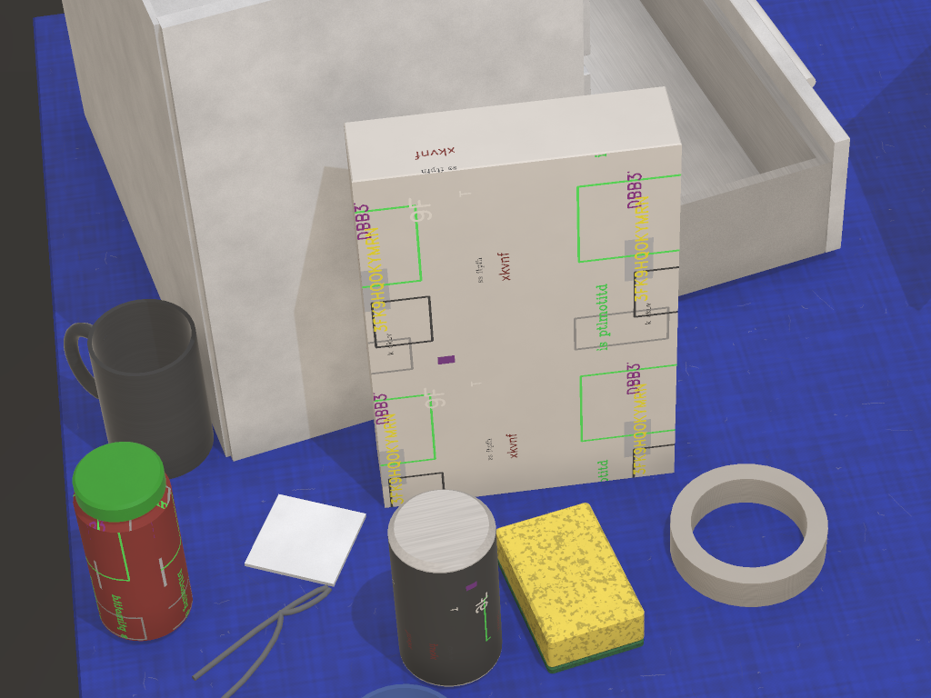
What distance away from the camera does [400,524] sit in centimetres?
153.1

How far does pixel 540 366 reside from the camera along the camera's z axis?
5.321ft

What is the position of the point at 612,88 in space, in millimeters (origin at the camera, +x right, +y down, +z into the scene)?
(115, -204, 1976)

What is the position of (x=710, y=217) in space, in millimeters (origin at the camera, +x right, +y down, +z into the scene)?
(172, -92, 1771)

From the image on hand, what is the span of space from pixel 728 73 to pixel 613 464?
36.5 centimetres

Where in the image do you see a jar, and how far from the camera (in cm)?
[132, 541], 155.4 cm

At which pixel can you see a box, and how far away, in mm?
[520,291], 1571 mm

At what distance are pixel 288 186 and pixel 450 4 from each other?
6.19 inches

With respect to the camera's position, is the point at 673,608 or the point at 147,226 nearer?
the point at 673,608

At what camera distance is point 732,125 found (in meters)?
1.93

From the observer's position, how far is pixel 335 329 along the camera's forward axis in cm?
168.6

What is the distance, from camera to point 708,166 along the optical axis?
1.91m

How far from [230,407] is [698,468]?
1.052ft

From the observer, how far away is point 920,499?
168.7 centimetres

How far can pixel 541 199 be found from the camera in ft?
4.98

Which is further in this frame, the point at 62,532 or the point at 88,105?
the point at 62,532

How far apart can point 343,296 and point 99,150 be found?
1.269 ft

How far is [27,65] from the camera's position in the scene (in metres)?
3.11

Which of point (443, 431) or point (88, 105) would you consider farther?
point (88, 105)
